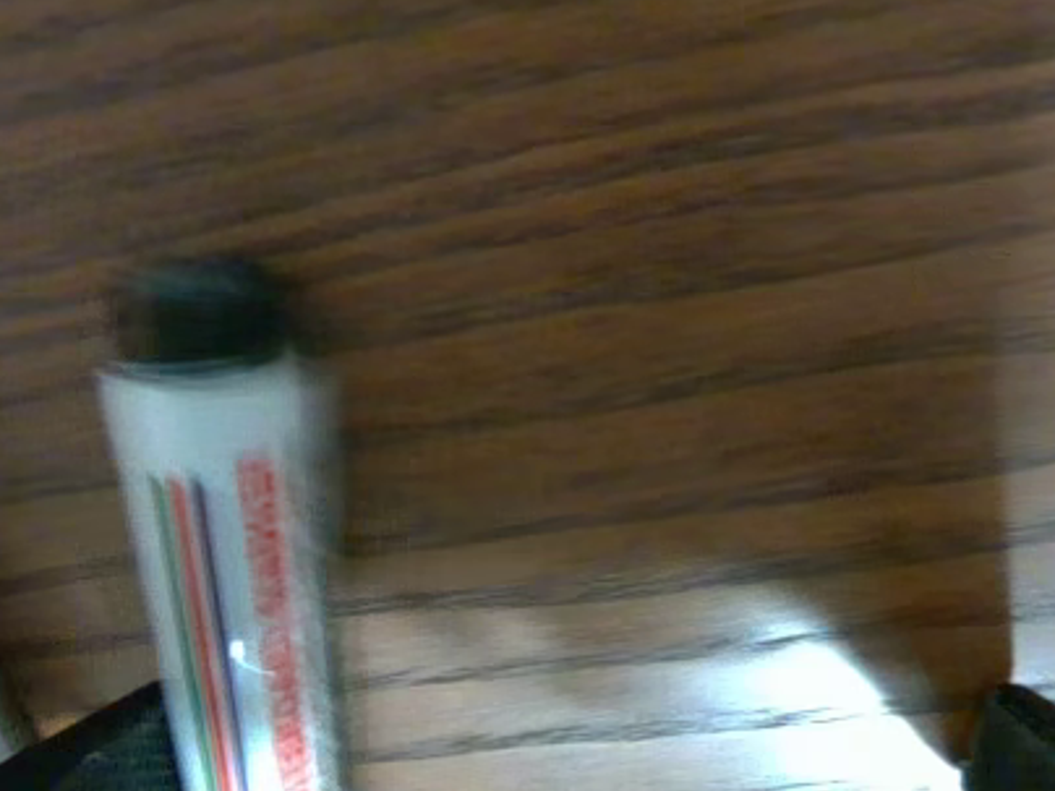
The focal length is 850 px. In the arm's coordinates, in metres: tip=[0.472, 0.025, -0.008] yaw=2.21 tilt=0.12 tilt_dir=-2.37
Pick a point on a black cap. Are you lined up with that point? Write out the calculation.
Black cap: at (197, 306)
Where the gripper would land: (575, 719)
Error right in the image ≈ -0.036 m
Error up in the image ≈ 0.048 m
Image right, in the arm's axes = (cos(yaw), sin(yaw)) = (cos(2.21), sin(2.21)) = (-0.597, 0.803)
Image up, in the arm's axes = (-sin(yaw), cos(yaw)) = (-0.803, -0.597)
Move = error right · image right + error up · image up = -0.036 · (-0.597, 0.803) + 0.048 · (-0.803, -0.597) = (-0.017, -0.058) m
Target = tip + move = (0.472, 0.025) + (-0.017, -0.058) = (0.455, -0.033) m
Distance to move = √((-0.017)² + (-0.058)²) = 0.060 m
Lined up (within 0.02 m)? 0.060 ≥ 0.02, so no
